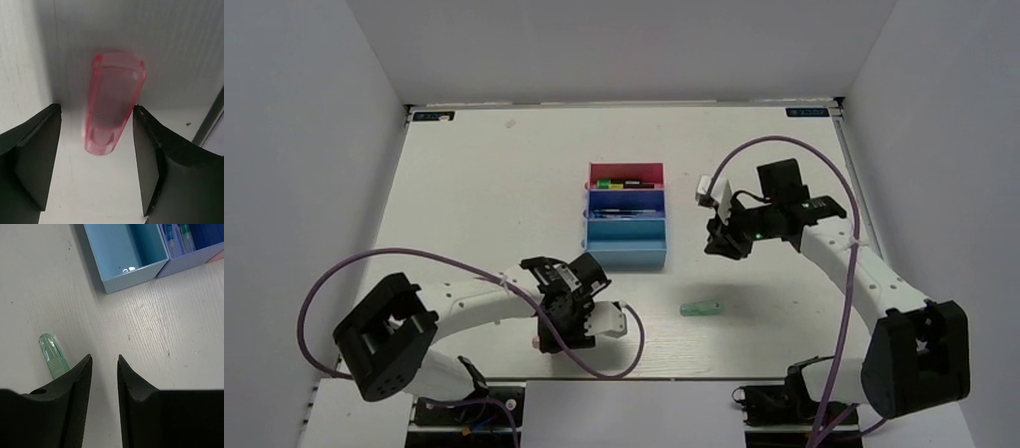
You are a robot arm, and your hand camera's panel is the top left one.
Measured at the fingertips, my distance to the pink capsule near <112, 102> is 1.8 centimetres.
